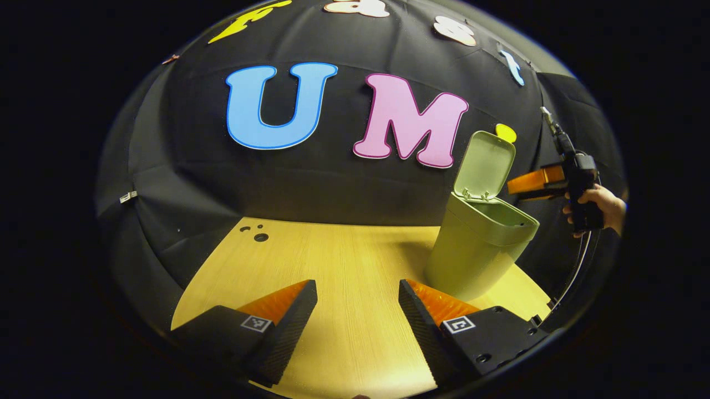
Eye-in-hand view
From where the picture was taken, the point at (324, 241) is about fifty-seven centimetres away.
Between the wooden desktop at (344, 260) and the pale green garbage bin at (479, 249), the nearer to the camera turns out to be the pale green garbage bin.
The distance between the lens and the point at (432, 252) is forty-five centimetres.
